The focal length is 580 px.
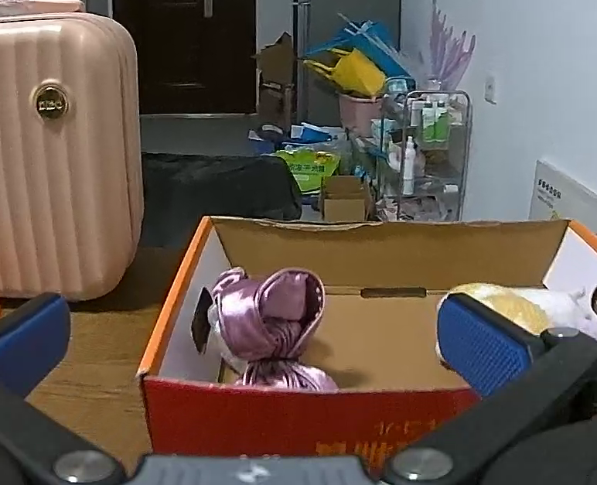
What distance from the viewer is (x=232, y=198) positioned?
124.5 cm

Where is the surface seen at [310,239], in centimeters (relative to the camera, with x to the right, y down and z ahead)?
(1.0, -0.3, 49.1)

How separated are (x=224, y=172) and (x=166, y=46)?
11.944 feet

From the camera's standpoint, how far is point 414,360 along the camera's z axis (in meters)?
0.419

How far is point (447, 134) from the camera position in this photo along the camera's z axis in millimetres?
1936

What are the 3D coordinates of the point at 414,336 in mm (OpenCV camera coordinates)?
(91, 75, 449)

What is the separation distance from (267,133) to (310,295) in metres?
3.022

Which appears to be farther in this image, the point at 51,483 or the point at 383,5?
the point at 383,5

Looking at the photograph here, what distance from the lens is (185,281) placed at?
0.379m

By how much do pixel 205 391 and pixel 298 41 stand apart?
9.330 feet

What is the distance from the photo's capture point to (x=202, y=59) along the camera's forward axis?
4.537 meters

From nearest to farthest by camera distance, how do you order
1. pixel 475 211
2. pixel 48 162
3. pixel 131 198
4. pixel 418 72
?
pixel 48 162 → pixel 131 198 → pixel 475 211 → pixel 418 72

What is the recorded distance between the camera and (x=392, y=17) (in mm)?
2862

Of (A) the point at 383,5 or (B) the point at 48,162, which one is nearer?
(B) the point at 48,162

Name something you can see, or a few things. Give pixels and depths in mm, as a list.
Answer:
- scrunchie (271, 321): 332 mm
- cardboard box (298, 413): 282 mm

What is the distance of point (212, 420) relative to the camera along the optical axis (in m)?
0.285

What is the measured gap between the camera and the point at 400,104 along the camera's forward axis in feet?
6.798

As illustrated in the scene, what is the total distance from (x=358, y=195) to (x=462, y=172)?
411mm
